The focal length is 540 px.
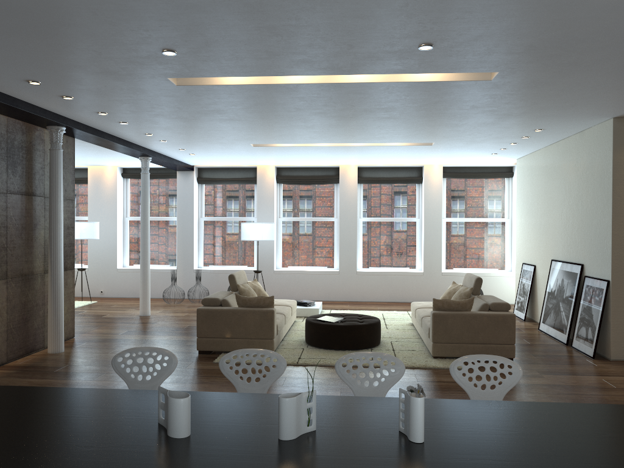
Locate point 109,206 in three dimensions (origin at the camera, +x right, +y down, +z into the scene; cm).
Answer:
(-462, -62, 1235)

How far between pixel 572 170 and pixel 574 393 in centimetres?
380

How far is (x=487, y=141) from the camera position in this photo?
333 inches

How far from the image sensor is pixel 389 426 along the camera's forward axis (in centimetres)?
241

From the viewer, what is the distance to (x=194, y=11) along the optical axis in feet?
11.3

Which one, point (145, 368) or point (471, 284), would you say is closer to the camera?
point (145, 368)

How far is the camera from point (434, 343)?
21.8ft

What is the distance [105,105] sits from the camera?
6123mm

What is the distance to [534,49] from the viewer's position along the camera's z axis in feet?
13.6

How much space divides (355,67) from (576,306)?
17.1 feet

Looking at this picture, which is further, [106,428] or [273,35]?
[273,35]

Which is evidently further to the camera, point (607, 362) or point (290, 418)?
point (607, 362)

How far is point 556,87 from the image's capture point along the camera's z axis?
17.2 ft

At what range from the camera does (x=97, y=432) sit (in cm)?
232

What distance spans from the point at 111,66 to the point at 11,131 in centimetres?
254

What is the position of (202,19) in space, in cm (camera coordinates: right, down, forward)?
(-73, -143, 360)

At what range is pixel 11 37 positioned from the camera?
3.95 meters

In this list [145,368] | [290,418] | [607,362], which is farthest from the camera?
[607,362]

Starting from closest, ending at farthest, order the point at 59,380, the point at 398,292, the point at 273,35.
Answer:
the point at 273,35
the point at 59,380
the point at 398,292

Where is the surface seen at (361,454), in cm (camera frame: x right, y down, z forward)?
(19, 86, 210)

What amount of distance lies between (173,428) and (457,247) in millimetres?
10532

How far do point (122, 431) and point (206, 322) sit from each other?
4.57 meters

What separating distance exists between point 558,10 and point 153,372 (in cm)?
343
